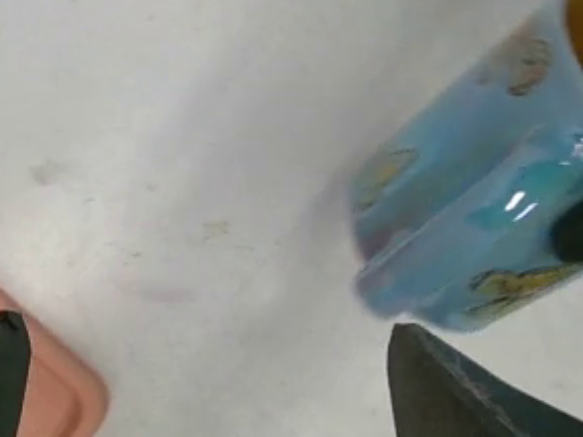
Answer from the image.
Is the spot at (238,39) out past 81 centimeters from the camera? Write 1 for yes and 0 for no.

0

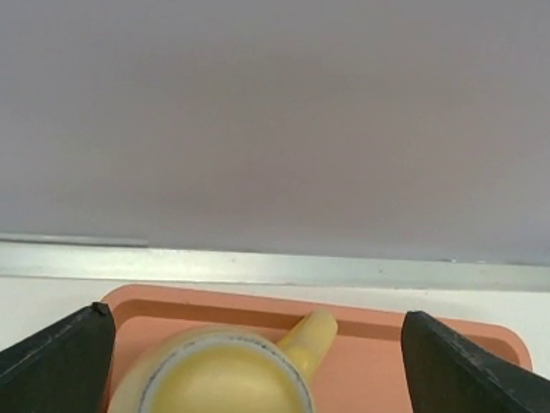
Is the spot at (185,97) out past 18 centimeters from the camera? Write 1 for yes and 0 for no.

1

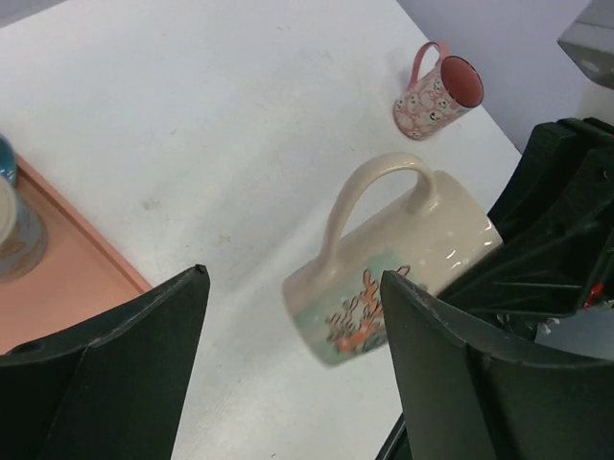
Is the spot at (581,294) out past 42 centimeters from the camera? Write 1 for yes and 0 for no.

0

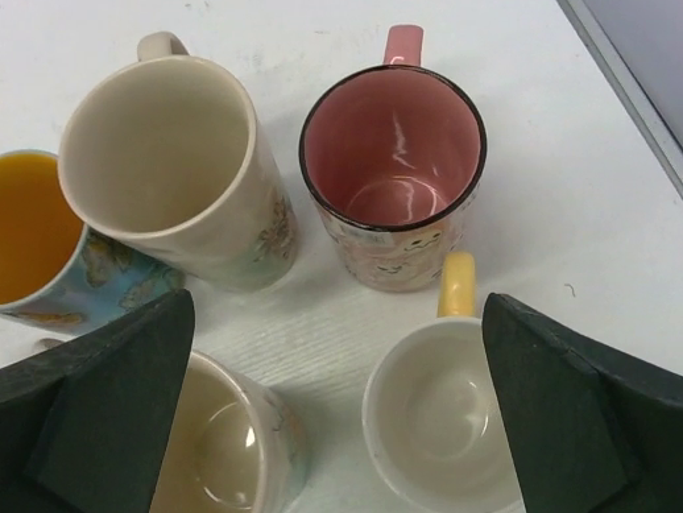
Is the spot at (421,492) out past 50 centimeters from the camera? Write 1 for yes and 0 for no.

0

